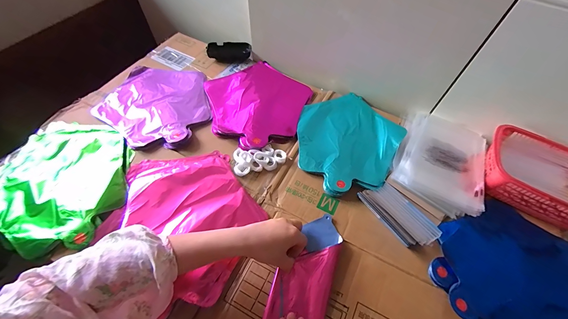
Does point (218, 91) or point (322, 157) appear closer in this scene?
point (322, 157)

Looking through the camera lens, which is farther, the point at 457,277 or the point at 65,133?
the point at 65,133

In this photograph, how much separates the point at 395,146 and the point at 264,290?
36.8 centimetres

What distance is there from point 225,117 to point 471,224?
524 mm

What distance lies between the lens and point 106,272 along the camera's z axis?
0.910 feet

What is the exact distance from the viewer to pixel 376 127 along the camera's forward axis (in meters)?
0.56

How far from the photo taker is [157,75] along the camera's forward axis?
2.053ft

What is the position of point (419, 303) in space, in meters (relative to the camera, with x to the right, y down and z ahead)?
(0.208, 0.222, 0.391)

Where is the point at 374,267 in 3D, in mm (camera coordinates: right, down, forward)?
(147, 175, 412)

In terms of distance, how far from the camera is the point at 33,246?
1.320 feet

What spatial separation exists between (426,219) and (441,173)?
0.329 feet

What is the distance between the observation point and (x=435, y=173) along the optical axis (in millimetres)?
477

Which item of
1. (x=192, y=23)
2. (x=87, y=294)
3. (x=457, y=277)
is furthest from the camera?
(x=192, y=23)

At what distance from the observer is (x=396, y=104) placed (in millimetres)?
621

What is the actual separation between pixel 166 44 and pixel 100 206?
49.7cm

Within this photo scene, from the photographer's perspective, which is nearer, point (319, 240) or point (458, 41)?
point (319, 240)

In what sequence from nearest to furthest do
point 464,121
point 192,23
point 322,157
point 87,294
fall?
point 87,294
point 322,157
point 464,121
point 192,23

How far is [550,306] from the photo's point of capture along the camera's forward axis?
391 millimetres

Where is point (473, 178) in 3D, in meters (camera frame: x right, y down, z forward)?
(0.356, 0.035, 0.480)

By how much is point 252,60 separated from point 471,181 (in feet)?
1.89

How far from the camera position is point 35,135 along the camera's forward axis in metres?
0.52

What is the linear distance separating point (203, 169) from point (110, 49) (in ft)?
2.02

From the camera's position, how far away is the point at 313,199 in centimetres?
46.8
